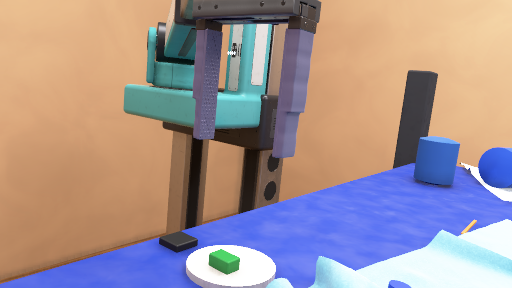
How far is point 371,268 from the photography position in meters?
0.476

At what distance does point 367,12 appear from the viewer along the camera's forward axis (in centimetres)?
230.4

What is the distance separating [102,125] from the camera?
2.052 meters

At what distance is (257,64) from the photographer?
3.724 ft

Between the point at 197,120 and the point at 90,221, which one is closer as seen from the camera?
the point at 197,120

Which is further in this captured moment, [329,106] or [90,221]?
[329,106]

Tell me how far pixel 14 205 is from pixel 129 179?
0.591 meters

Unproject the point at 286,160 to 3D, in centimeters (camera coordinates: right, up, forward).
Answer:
(20.8, -11.3, 271.6)

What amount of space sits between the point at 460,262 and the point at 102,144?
6.184 feet

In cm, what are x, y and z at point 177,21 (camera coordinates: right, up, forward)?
(-15.4, 24.0, 77.8)

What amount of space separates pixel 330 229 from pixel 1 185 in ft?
5.430

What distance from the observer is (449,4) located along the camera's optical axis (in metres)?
2.033

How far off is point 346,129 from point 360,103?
179mm

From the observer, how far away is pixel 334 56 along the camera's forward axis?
8.037ft

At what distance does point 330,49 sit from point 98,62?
134.8cm

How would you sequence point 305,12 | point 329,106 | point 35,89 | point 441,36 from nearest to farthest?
1. point 305,12
2. point 35,89
3. point 441,36
4. point 329,106

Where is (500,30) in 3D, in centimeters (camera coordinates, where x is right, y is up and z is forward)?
(116.8, 54.2, 190.1)

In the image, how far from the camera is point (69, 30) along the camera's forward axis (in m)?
1.840

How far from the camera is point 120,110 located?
2.118 m

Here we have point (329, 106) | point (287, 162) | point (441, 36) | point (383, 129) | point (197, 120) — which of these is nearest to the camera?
point (197, 120)

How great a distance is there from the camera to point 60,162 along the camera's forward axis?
6.279 ft

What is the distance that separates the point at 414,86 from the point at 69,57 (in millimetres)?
1515

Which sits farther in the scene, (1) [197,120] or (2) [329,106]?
(2) [329,106]
